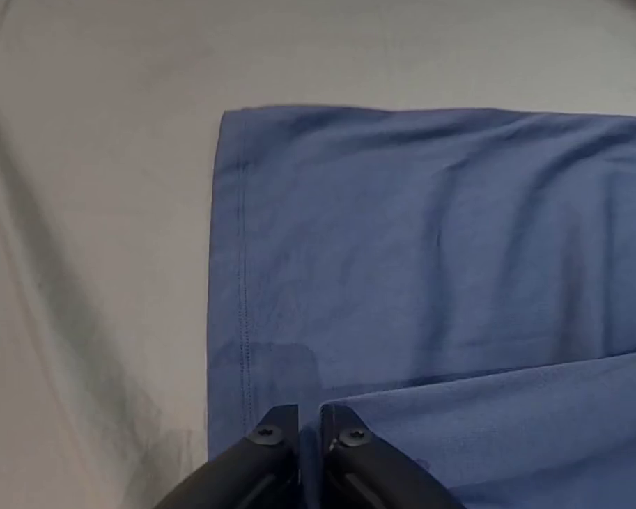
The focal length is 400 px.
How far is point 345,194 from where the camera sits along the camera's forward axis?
22.6 centimetres

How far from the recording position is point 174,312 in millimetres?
186

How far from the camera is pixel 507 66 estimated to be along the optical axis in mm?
345

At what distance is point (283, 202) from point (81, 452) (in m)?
0.167

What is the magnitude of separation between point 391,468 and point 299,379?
0.293 ft

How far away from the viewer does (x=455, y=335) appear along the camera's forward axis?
7.00 inches

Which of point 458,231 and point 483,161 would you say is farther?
point 483,161

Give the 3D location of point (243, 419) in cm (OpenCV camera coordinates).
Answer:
(-3.1, 6.9, 15.5)

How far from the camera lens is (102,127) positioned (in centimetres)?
27.4

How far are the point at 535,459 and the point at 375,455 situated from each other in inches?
4.20

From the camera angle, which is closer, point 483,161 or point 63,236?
point 63,236

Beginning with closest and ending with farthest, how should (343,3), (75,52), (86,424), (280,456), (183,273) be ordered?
1. (280,456)
2. (86,424)
3. (183,273)
4. (75,52)
5. (343,3)

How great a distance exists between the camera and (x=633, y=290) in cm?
19.2

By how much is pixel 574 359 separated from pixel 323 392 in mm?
126

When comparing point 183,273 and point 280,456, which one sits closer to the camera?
point 280,456

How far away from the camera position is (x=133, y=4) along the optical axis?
1.458ft

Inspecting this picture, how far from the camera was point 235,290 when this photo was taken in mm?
192

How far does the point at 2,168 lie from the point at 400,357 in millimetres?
323

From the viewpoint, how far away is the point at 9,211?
0.222 m

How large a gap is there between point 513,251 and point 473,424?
0.102m

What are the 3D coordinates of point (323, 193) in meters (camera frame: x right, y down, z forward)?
(0.003, -0.035, 0.226)

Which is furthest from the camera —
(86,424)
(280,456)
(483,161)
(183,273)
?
(483,161)

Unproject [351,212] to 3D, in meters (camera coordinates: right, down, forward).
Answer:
(0.019, -0.024, 0.218)
